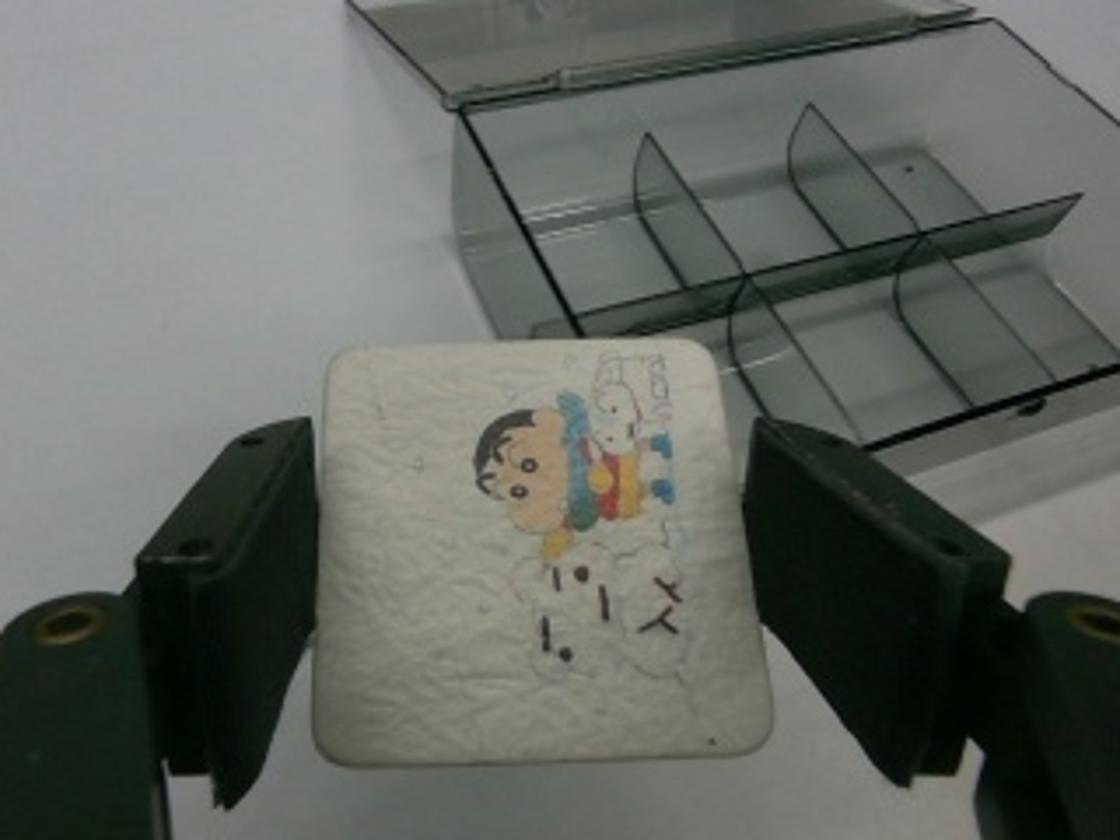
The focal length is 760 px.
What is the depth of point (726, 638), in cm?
9.0
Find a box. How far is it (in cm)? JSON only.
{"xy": [810, 183], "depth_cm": 25.1}
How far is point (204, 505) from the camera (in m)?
0.077
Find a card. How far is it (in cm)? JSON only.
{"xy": [537, 635], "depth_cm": 9.0}
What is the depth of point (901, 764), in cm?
7.1
